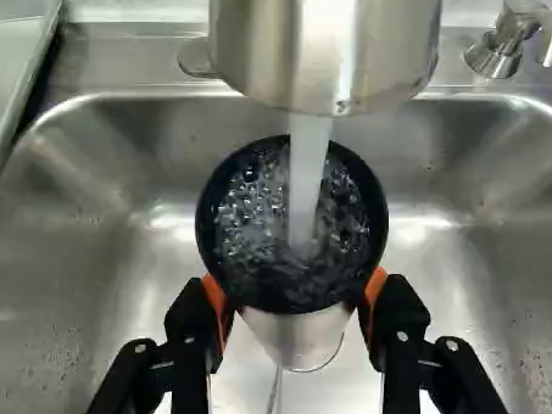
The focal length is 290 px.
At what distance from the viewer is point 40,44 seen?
0.953ft

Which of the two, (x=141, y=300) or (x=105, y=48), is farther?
(x=141, y=300)

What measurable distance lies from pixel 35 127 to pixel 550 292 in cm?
53.8

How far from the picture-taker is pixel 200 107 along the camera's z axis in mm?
302

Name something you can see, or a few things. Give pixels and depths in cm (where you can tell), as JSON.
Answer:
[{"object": "soap dispenser", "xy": [511, 34], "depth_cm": 25.5}, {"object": "cup", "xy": [302, 335]}, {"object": "steel faucet", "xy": [324, 4], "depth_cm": 4.9}]

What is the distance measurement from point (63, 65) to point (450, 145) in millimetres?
426

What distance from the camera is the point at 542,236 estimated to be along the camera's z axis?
29.8cm

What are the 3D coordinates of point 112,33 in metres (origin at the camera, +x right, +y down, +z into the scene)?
(-0.179, -0.190, 0.329)

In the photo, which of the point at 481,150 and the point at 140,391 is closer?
the point at 140,391

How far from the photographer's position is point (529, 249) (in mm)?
316

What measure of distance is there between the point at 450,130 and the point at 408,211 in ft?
0.544

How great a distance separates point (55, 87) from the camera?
0.296 meters

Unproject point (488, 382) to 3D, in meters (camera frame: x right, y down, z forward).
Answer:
(0.076, 0.063, 0.098)

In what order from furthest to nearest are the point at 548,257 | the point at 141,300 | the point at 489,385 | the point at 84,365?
the point at 141,300
the point at 84,365
the point at 548,257
the point at 489,385

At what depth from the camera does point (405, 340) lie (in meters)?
0.117

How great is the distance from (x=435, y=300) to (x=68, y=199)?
1.535 ft

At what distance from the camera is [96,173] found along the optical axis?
0.342 meters

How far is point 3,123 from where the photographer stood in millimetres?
247
